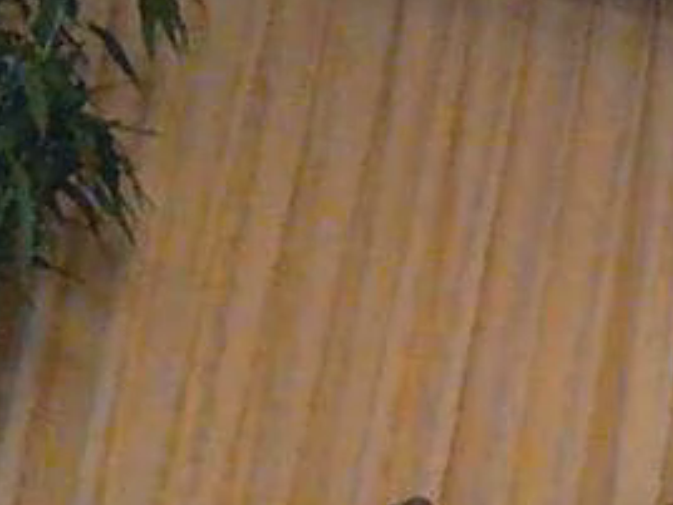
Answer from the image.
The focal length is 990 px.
Q: Quick one: depth of pixel (43, 167)?
A: I'd say 2.05 metres.
Q: Is pixel (269, 471) out past 1 metre from the camera?
A: Yes.
Q: How far away does pixel (322, 84) sit from the point where this was shot?
A: Around 2.72 metres.
Q: Range to pixel (511, 187)?
A: It's about 2.64 metres away.
Q: distance pixel (541, 46) and pixel (395, 481)
A: Around 1.22 metres, point to point.
